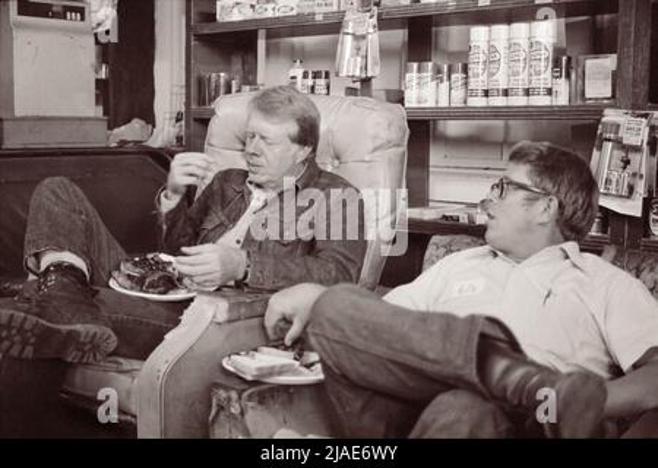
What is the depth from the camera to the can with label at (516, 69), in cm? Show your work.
Opposite edges: (518, 22), (517, 105)
True size across the line of sight ≈ 24.0 cm
Size in the image = sqrt((518 - 517)^2 + (105 - 22)^2) = 83 px
Focal length ≈ 860 px
Distance = focal length * true size / size in the image = 860 * 24.0 / 83 = 248.7 cm
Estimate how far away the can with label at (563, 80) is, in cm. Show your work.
Opposite edges: (562, 55), (560, 105)
True size across the line of sight ≈ 14.3 cm
Size in the image = sqrt((562 - 560)^2 + (105 - 55)^2) = 50 px
Distance = focal length * true size / size in the image = 860 * 14.3 / 50 = 246.0 cm
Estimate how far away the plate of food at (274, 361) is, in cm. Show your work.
Opposite edges: (222, 359), (323, 371)
True size across the line of sight ≈ 18.1 cm
Size in the image = sqrt((323 - 222)^2 + (371 - 359)^2) = 102 px
Distance = focal length * true size / size in the image = 860 * 18.1 / 102 = 152.6 cm
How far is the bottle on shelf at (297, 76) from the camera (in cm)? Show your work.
Opposite edges: (298, 59), (294, 87)
True size across the line of sight ≈ 10.7 cm
Size in the image = sqrt((298 - 294)^2 + (87 - 59)^2) = 28 px
Distance = focal length * true size / size in the image = 860 * 10.7 / 28 = 328.6 cm
